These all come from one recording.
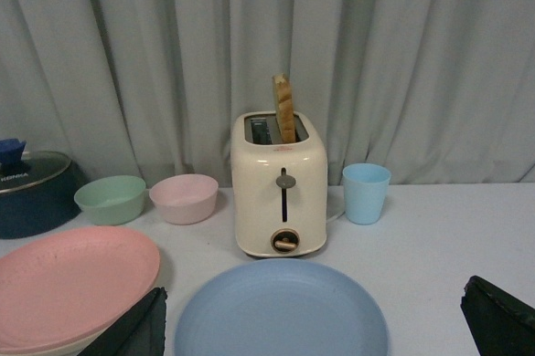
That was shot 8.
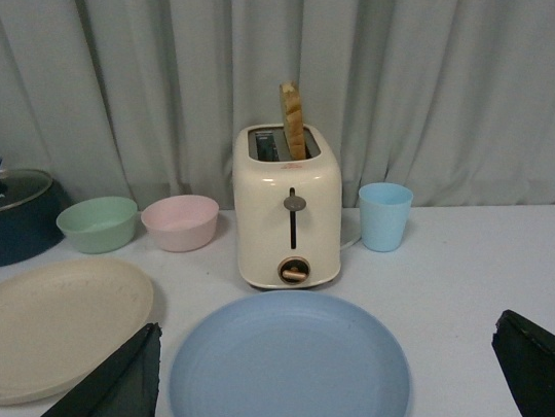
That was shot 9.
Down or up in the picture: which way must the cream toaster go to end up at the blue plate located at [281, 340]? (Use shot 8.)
Down.
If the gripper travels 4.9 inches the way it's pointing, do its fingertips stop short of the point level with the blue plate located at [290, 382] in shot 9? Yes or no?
Yes.
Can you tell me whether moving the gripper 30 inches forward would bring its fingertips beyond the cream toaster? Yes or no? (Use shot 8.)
Yes.
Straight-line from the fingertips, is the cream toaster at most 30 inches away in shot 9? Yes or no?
Yes.
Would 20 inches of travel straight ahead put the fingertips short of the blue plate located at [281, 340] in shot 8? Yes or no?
No.
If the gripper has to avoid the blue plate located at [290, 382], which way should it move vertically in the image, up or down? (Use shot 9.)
Up.
